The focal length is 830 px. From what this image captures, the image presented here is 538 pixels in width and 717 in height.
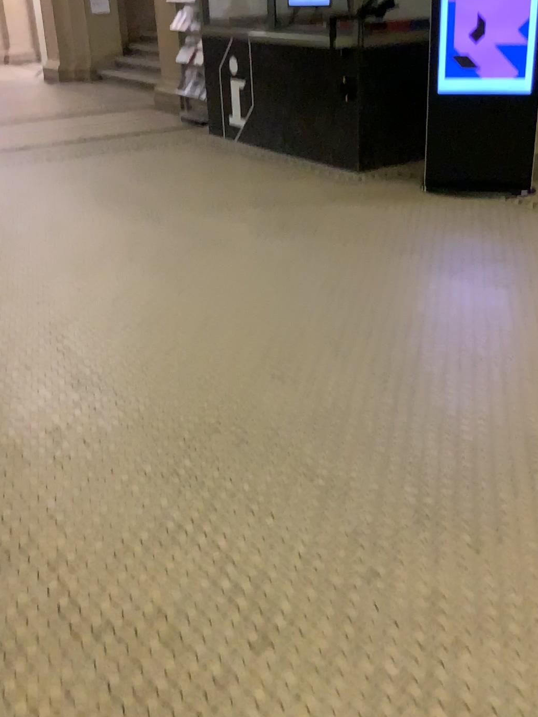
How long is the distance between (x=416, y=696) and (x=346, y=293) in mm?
2493

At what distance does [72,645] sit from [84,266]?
9.53 ft

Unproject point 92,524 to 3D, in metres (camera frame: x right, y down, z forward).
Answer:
(-0.51, 0.48, 2.41)

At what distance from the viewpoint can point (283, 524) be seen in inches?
93.1

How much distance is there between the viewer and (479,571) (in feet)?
7.01

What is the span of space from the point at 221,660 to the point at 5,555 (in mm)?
746

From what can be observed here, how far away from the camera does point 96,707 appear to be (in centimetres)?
180

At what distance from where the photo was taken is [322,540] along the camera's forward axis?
7.51 ft

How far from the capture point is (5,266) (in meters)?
4.64

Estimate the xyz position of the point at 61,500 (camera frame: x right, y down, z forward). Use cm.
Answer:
(-62, 43, 252)

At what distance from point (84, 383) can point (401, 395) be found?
121 cm

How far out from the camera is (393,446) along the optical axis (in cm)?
272

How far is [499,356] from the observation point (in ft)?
10.8

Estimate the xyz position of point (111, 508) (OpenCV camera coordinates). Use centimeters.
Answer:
(-46, 44, 247)

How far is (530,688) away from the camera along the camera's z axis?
178cm

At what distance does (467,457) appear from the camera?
2.63 metres

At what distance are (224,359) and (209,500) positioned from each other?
38.7 inches
